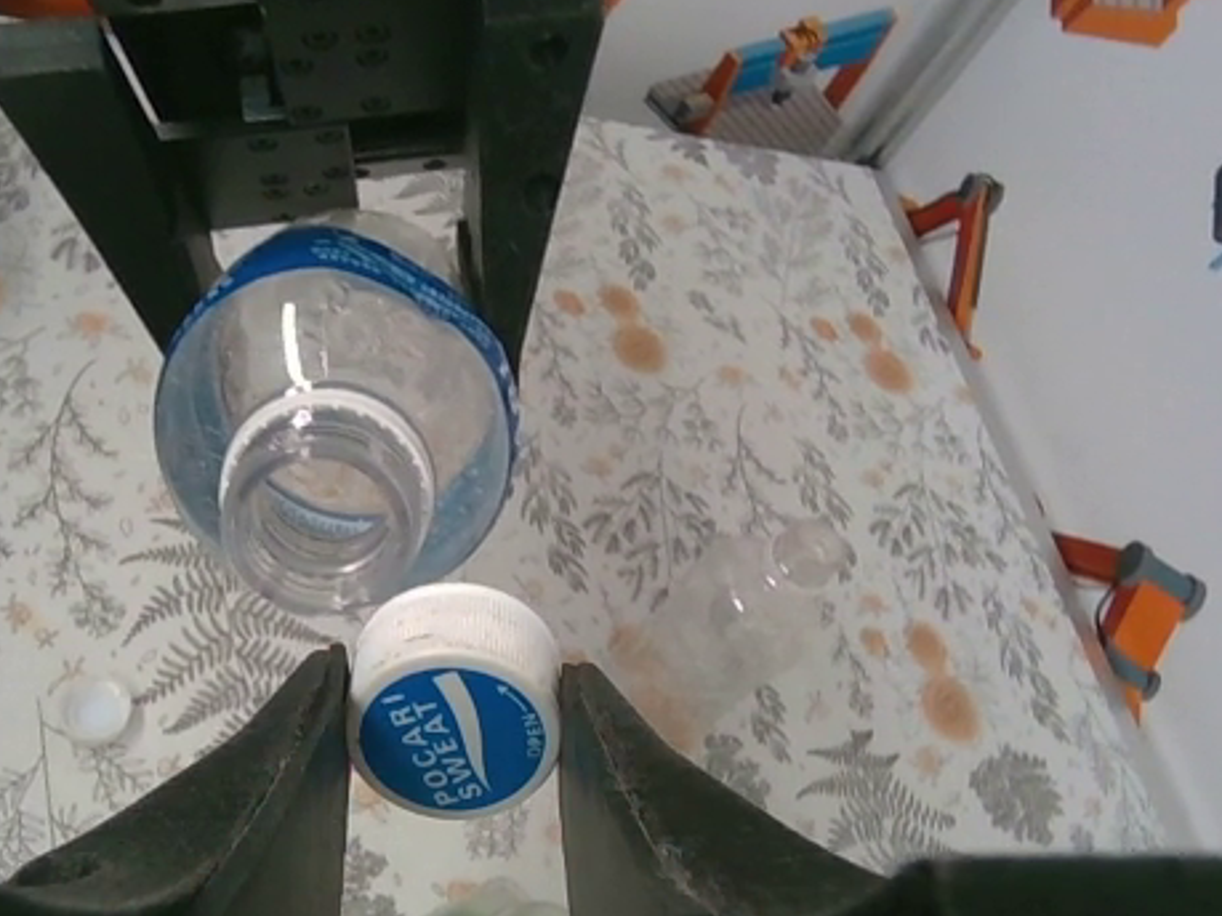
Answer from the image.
breadth of the white bottle cap located at [456, 661]: 2.7 cm
nearer to lens (the white bottle cap located at [456, 661] / the small white cap located at [97, 706]): the white bottle cap
point-to-point distance the small white cap located at [97, 706]–the white bottle cap located at [456, 661]: 37.6 cm
